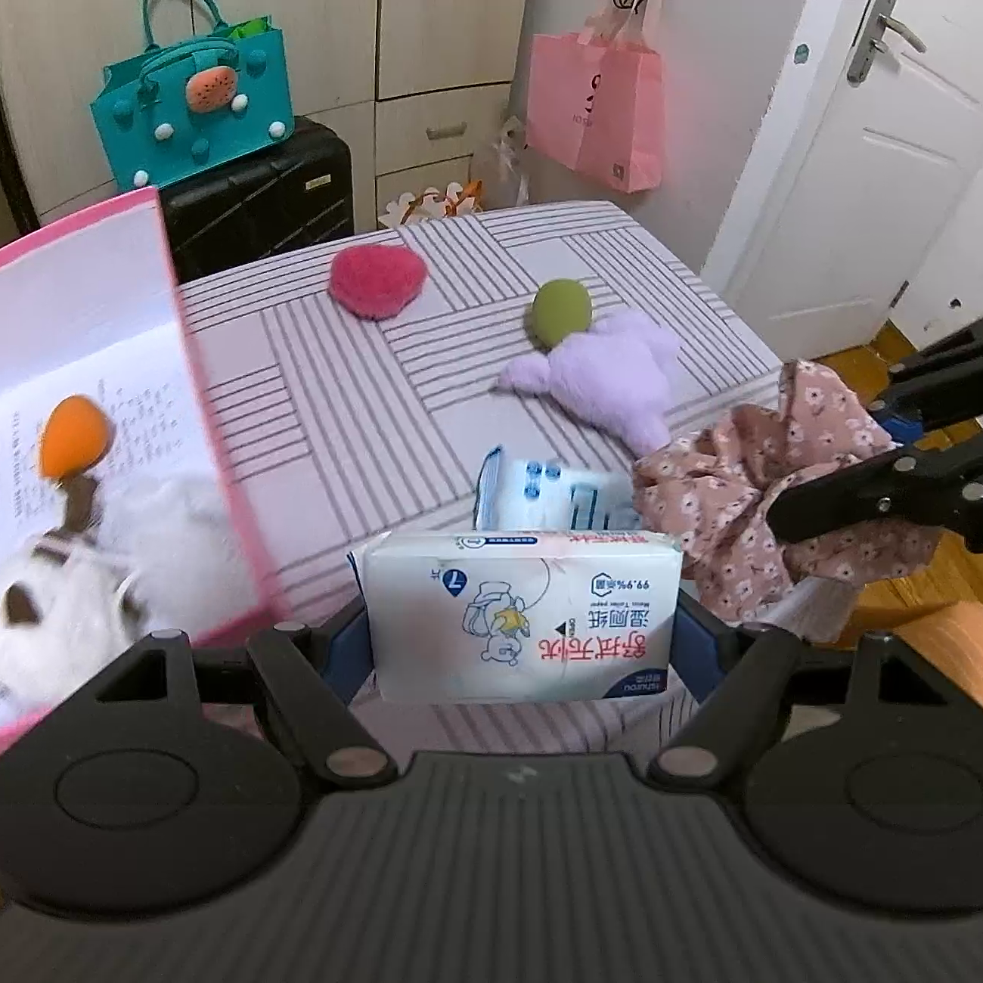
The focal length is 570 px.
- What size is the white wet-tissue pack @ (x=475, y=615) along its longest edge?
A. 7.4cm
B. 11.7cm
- A.
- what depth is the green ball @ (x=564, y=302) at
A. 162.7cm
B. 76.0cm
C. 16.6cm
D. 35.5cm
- D.
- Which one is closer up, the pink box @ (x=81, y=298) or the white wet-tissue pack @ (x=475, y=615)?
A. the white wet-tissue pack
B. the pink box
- A.
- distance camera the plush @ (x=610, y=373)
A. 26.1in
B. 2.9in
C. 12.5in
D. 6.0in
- C.
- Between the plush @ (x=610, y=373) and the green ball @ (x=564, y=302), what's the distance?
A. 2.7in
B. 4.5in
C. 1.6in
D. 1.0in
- A.
